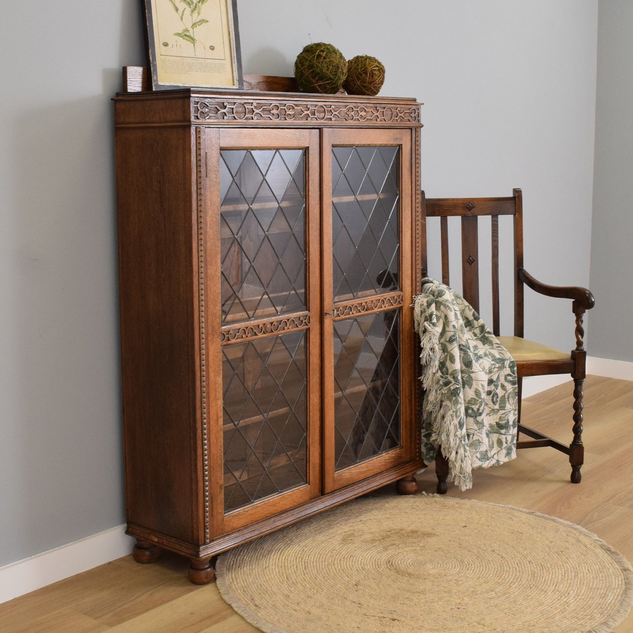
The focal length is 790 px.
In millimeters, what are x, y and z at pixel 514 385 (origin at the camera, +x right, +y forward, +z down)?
(679, 2697, 237)

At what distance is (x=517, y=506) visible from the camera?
2645 mm

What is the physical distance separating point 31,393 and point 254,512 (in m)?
0.68

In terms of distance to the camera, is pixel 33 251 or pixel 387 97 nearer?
pixel 33 251

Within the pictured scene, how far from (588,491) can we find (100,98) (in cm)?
206

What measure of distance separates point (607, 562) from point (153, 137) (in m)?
1.73

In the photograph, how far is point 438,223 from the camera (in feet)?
10.7

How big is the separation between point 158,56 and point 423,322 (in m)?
1.15

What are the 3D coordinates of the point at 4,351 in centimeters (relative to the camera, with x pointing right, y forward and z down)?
(-79, 198, 9)

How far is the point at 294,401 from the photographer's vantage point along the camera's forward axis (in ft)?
7.44

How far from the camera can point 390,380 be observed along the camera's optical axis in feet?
8.44

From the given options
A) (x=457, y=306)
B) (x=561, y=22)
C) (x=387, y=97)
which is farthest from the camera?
(x=561, y=22)

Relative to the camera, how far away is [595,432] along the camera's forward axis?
11.1ft

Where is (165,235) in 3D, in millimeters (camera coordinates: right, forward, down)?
(-387, 2014, -208)

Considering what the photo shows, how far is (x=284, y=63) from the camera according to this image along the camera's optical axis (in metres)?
2.57

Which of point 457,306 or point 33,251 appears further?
point 457,306

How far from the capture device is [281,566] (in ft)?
7.27

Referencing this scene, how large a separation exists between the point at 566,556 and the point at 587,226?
7.87 feet

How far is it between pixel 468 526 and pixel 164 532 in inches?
37.2

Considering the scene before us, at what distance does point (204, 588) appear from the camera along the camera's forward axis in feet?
6.95

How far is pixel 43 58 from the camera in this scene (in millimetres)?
1975

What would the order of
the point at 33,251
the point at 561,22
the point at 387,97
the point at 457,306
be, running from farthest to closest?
the point at 561,22
the point at 457,306
the point at 387,97
the point at 33,251

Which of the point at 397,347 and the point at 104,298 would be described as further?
the point at 397,347
